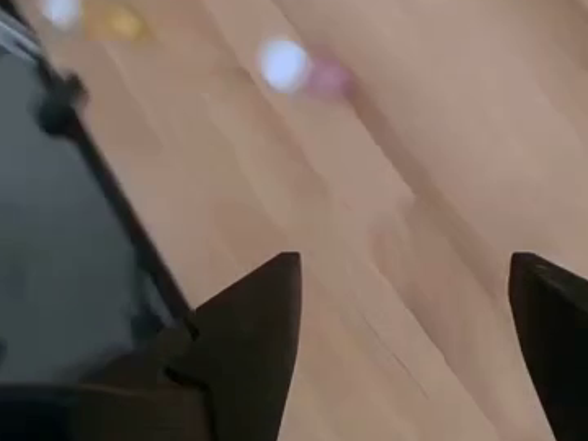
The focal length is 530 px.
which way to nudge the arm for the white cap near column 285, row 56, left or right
Left.
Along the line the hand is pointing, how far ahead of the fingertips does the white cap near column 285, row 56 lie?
19.5 centimeters.
